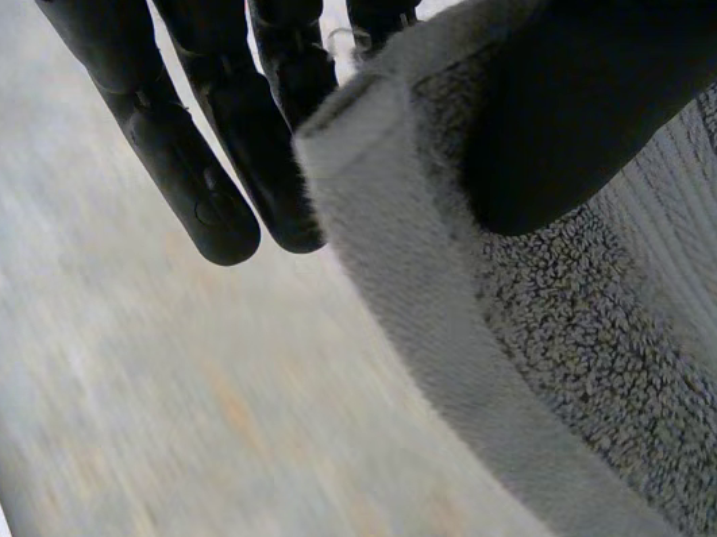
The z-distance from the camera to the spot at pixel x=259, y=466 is 48.1 cm.
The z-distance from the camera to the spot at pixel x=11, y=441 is 53.8 cm.
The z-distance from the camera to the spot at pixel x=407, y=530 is 44.1 cm.
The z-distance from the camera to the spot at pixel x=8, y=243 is 58.7 cm.
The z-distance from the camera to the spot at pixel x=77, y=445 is 52.3 cm.
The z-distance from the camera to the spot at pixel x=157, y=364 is 52.3 cm.
